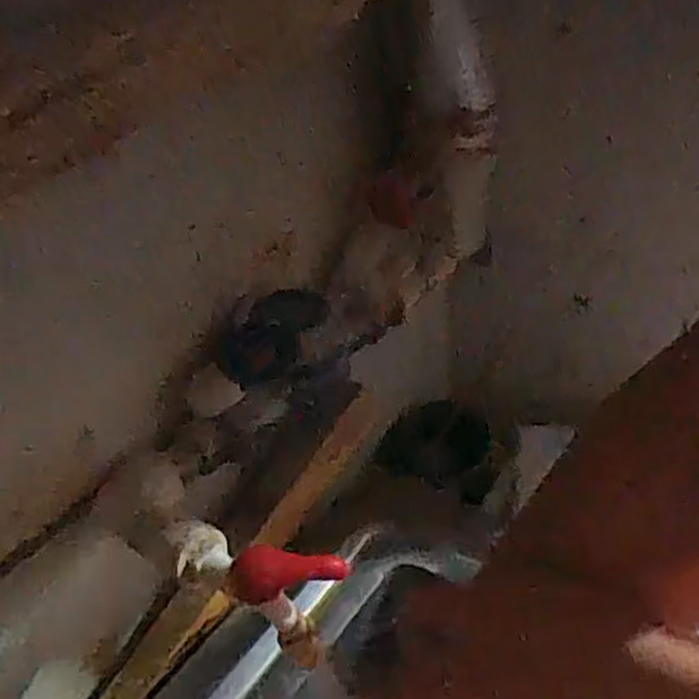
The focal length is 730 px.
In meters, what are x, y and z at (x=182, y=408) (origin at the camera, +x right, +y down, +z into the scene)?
(-0.120, 0.043, 0.528)

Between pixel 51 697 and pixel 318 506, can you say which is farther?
pixel 318 506

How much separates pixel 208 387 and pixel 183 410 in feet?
0.079

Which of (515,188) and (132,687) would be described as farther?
(515,188)

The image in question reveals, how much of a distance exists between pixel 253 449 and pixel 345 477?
8.8 cm

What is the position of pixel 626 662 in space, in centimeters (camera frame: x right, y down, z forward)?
(19.6, 22.2, 52.0)

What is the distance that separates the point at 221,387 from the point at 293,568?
18.2 centimetres

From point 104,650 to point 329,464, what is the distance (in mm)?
216

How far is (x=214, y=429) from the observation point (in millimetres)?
540

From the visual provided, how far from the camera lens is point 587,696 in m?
0.520

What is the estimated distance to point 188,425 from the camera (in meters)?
0.532

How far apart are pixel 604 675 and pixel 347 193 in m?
0.392

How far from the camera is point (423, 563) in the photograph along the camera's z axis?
22.75 inches

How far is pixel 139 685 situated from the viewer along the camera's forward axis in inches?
20.52

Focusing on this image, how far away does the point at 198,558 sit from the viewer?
1.397 ft

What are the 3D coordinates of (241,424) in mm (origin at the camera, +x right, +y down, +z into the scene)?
(-81, 57, 550)

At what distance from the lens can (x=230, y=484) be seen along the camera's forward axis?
22.10 inches

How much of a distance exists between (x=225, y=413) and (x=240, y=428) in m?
0.018

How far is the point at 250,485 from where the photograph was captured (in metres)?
0.573

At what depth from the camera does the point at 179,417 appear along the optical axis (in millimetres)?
529
